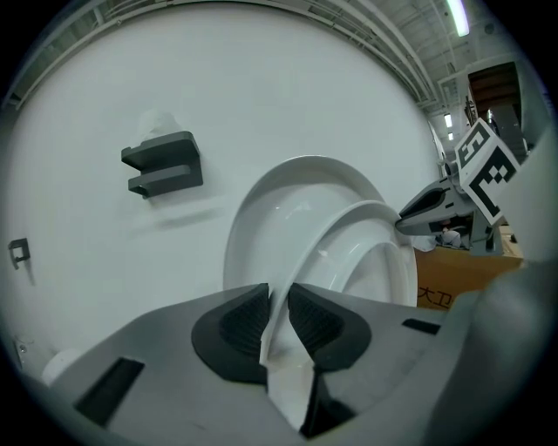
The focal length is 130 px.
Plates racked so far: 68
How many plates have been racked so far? 68 plates.
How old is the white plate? The photo doesn't show how old the plate is, so I can't tell.
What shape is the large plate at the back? The large plate is round.
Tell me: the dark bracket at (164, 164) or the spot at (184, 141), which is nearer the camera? It looks like the spot at (184, 141) is nearer.
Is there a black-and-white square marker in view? Yes, there is one on the right side.
